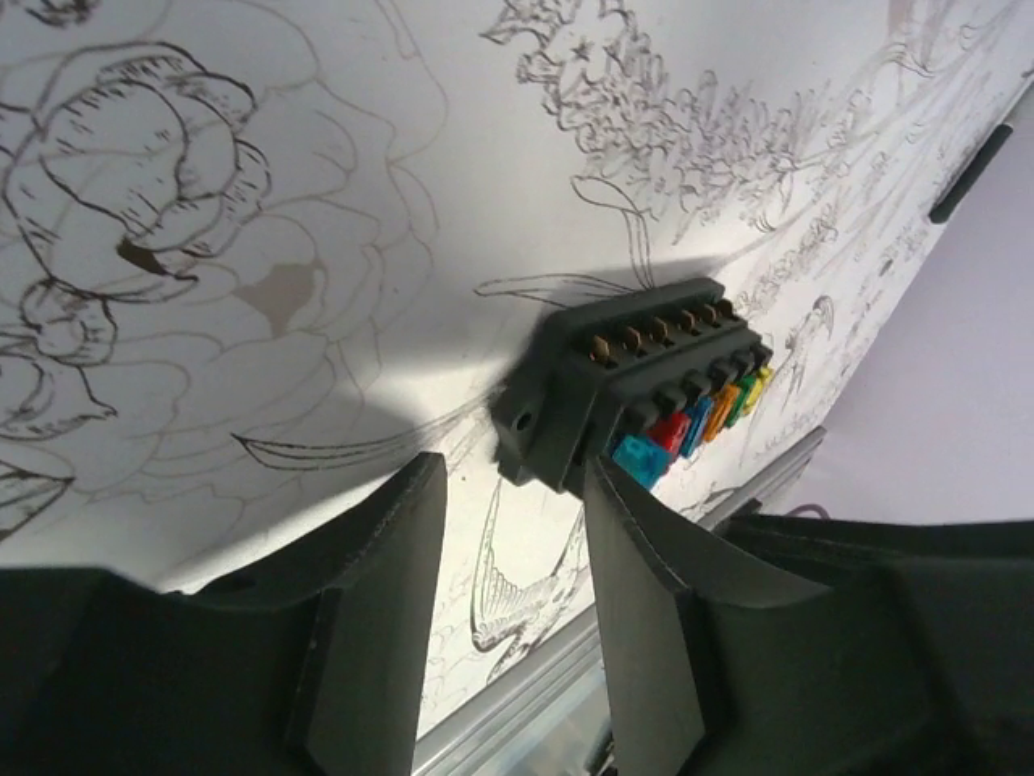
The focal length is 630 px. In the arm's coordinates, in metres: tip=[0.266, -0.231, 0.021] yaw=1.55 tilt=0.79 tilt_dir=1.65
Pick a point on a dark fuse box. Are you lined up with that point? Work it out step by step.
Dark fuse box: pixel (608, 367)
Where the gripper would land if lowered vertically: (447, 430)
Error right in the image ≈ 0.039 m
Error up in the image ≈ 0.008 m
Image right, in the arm's axes = (cos(yaw), sin(yaw)) = (cos(1.55), sin(1.55)) = (0.021, 1.000)
Image up, in the arm's axes = (-sin(yaw), cos(yaw)) = (-1.000, 0.021)
Move = error right × image right + error up × image up = 0.039 × (0.021, 1.000) + 0.008 × (-1.000, 0.021) = (-0.007, 0.039) m
Goal = tip + move = (0.266, -0.231) + (-0.007, 0.039) = (0.259, -0.192) m
Distance to move = √((-0.007)² + 0.039²) = 0.040 m
Lined up (within 0.02 m)? 0.040 ≥ 0.02, so no
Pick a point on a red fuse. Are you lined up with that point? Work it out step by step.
Red fuse: pixel (669, 432)
Where the gripper would land if lowered vertically: (447, 430)
Error right in the image ≈ 0.045 m
Error up in the image ≈ -0.009 m
Image right, in the arm's axes = (cos(yaw), sin(yaw)) = (cos(1.55), sin(1.55)) = (0.021, 1.000)
Image up, in the arm's axes = (-sin(yaw), cos(yaw)) = (-1.000, 0.021)
Move = error right × image right + error up × image up = 0.045 × (0.021, 1.000) + (-0.009) × (-1.000, 0.021) = (0.010, 0.045) m
Goal = tip + move = (0.266, -0.231) + (0.010, 0.045) = (0.276, -0.186) m
Distance to move = √(0.010² + 0.045²) = 0.046 m
Lined up (within 0.02 m)? 0.046 ≥ 0.02, so no
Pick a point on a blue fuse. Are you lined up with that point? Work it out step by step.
Blue fuse: pixel (640, 456)
Where the gripper would land if lowered vertically: (447, 430)
Error right in the image ≈ 0.032 m
Error up in the image ≈ -0.007 m
Image right, in the arm's axes = (cos(yaw), sin(yaw)) = (cos(1.55), sin(1.55)) = (0.021, 1.000)
Image up, in the arm's axes = (-sin(yaw), cos(yaw)) = (-1.000, 0.021)
Move = error right × image right + error up × image up = 0.032 × (0.021, 1.000) + (-0.007) × (-1.000, 0.021) = (0.008, 0.032) m
Goal = tip + move = (0.266, -0.231) + (0.008, 0.032) = (0.274, -0.199) m
Distance to move = √(0.008² + 0.032²) = 0.033 m
Lined up (within 0.02 m)? 0.033 ≥ 0.02, so no
